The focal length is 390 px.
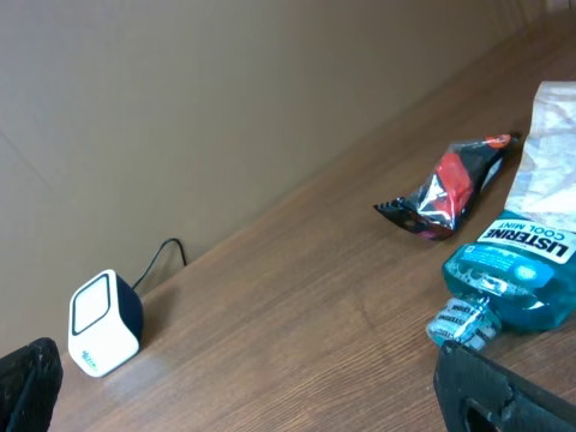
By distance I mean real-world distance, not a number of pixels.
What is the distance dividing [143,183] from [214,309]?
0.24 meters

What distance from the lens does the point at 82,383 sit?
1.738 feet

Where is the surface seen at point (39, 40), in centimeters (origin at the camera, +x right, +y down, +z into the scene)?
(-33.4, -23.7, 48.7)

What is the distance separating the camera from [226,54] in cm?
55.0

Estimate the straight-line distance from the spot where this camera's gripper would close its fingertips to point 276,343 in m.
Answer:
0.30

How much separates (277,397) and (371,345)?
0.09 meters

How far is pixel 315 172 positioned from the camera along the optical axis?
649 millimetres

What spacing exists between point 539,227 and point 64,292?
661mm

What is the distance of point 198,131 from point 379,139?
27.3 cm

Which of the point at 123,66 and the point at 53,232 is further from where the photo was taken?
the point at 53,232

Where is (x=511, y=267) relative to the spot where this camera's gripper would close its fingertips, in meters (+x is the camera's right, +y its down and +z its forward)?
(0.150, -0.002, 0.165)

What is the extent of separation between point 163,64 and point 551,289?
51.1 centimetres

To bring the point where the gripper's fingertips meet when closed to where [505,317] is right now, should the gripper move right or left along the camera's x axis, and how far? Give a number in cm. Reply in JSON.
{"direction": "right", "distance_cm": 14.7}

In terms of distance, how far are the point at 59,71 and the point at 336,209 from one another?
42.4cm

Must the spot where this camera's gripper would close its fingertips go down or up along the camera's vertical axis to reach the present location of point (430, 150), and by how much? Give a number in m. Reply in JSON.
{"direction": "up", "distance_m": 0.115}

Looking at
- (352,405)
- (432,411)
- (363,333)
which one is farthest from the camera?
(363,333)

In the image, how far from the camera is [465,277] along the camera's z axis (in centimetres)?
27.6

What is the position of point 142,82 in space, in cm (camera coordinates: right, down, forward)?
(-20.9, -19.2, 53.7)

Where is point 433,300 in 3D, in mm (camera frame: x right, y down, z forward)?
(114, 67, 319)

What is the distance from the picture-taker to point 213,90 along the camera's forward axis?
22.19 inches

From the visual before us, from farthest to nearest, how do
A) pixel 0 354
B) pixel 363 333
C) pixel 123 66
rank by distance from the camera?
pixel 0 354 > pixel 123 66 > pixel 363 333

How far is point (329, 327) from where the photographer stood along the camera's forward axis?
357 millimetres

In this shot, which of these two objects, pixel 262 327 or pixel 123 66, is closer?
pixel 262 327

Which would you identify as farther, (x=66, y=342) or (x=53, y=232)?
(x=66, y=342)

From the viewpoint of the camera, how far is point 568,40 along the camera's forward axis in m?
0.52

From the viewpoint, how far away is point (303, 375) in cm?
33.0

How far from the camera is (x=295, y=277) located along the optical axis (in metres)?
0.44
